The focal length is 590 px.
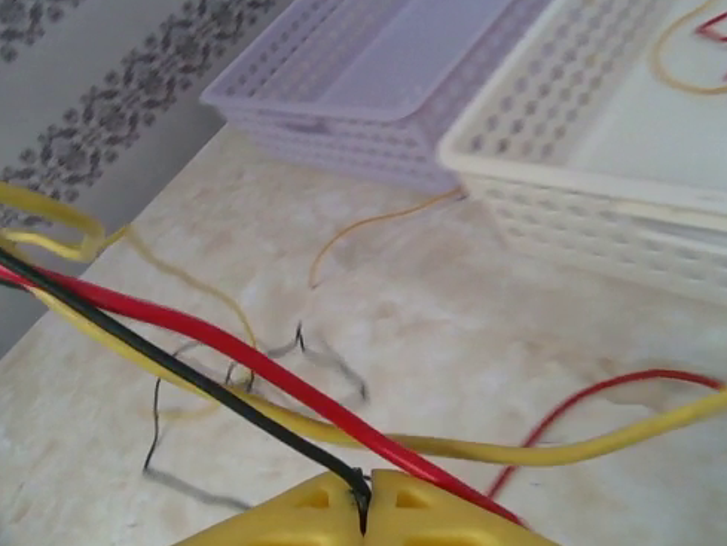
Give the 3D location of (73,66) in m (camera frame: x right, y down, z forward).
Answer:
(-0.295, -0.210, 0.592)

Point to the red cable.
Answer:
(186, 328)

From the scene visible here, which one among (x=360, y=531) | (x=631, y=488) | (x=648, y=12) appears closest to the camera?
(x=360, y=531)

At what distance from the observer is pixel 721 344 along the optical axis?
244mm

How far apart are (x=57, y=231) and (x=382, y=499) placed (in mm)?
636

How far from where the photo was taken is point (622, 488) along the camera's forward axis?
8.94 inches

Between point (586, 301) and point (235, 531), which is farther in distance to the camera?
point (586, 301)

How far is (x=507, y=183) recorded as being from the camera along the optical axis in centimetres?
26.4

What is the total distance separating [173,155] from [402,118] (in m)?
0.442

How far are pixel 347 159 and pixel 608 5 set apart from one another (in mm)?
192

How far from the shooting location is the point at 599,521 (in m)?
0.224

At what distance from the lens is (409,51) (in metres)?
0.539

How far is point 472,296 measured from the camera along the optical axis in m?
0.325

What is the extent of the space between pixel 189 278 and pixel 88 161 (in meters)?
0.244

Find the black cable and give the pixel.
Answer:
(156, 350)

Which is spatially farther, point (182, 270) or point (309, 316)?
point (182, 270)

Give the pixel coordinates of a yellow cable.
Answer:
(512,445)

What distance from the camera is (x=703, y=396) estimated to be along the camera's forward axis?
233 millimetres

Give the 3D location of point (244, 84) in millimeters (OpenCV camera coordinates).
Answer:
(-104, -165, 511)

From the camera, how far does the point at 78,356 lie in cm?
48.6
